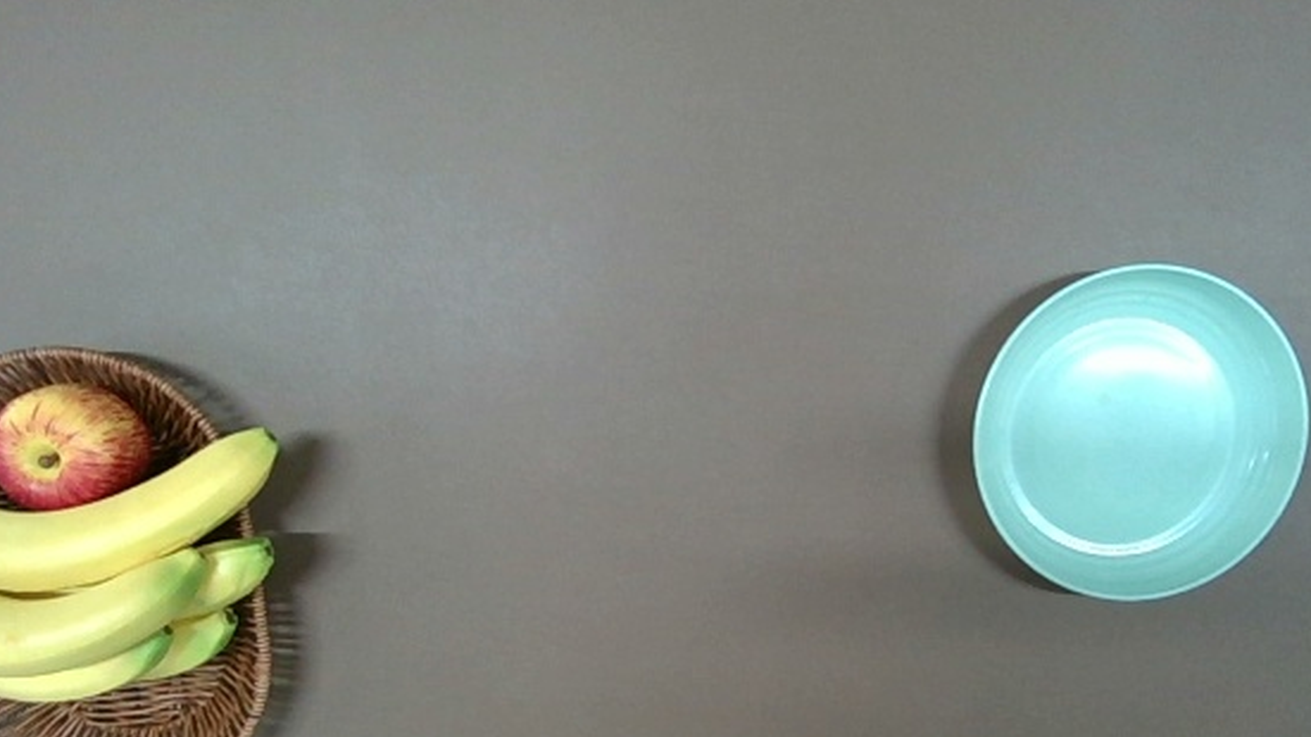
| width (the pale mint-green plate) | 0.194 m. |
